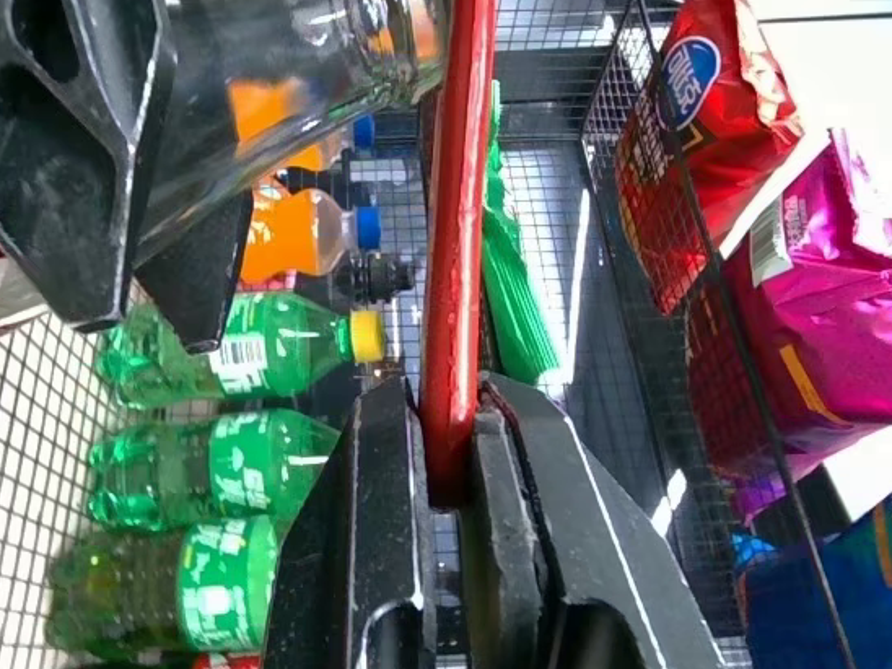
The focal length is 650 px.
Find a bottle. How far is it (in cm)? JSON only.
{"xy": [188, 590], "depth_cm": 28.4}
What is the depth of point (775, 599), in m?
0.31
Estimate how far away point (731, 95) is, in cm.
33.6
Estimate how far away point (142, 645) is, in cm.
29.1
